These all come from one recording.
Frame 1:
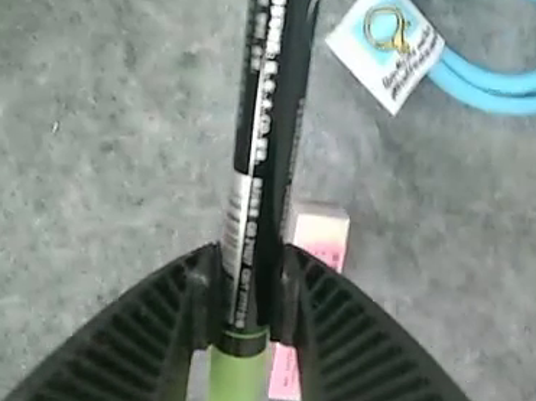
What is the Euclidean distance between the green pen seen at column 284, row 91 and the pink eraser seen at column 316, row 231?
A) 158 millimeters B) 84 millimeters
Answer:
B
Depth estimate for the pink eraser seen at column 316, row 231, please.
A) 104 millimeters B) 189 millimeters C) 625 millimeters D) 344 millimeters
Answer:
B
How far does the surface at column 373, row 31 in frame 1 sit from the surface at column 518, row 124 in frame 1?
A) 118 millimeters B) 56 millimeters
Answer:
B
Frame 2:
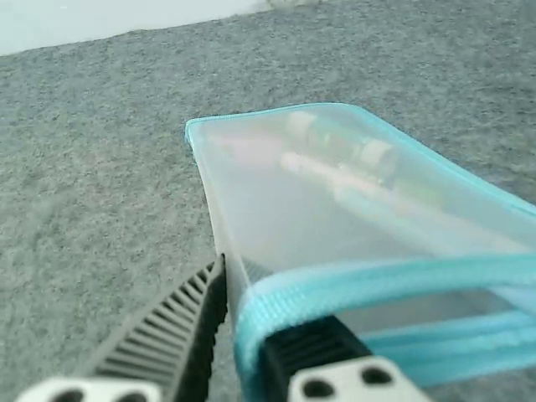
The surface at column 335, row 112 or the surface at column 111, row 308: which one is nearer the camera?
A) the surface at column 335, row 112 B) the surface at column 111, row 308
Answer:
B
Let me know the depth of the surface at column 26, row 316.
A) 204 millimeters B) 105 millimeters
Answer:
A
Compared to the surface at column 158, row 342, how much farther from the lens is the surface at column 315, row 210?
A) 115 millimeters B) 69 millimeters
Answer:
A
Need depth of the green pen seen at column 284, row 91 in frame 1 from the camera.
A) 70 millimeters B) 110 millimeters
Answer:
B
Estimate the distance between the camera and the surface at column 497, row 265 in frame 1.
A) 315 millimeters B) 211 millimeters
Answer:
B
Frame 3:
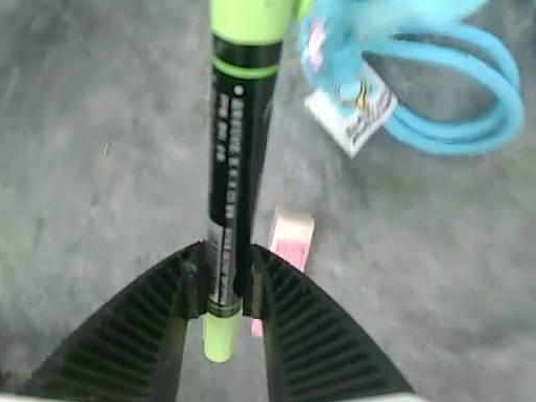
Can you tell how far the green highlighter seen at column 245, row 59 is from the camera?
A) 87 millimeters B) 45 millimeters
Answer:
A
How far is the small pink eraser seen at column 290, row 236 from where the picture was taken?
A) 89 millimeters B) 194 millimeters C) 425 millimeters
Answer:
B
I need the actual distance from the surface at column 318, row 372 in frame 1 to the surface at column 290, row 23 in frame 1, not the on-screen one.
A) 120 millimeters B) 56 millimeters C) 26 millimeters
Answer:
B
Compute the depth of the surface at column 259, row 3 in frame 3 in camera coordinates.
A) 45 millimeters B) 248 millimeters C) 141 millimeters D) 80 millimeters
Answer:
D
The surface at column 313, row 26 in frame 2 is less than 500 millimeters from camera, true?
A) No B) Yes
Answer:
B
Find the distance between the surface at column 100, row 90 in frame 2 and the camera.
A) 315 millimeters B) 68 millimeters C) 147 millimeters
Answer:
A
